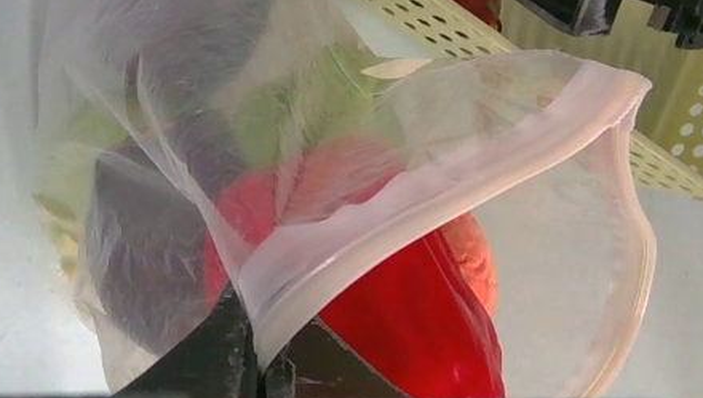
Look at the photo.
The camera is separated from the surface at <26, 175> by 325 mm.
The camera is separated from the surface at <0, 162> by 319 mm.
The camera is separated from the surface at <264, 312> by 107 mm.
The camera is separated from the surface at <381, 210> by 114 mm.
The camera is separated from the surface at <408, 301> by 172 mm.
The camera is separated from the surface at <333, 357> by 93 mm.
